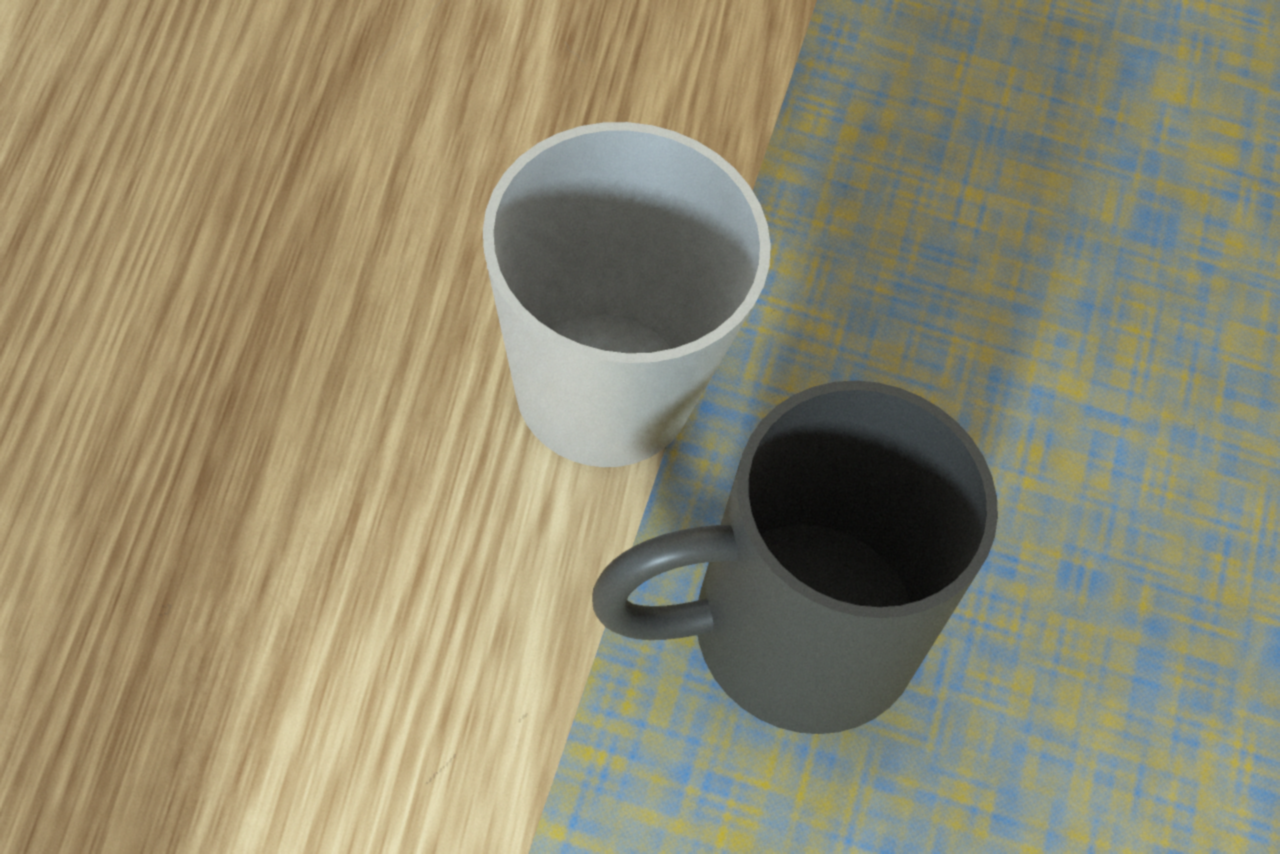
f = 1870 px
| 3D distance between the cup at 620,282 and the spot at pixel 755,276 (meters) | 0.08 |
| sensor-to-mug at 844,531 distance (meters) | 0.59 |
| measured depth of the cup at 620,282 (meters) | 0.60 |
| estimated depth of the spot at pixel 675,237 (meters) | 0.58 |
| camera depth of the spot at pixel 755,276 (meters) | 0.53 |
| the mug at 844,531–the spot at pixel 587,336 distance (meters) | 0.11 |
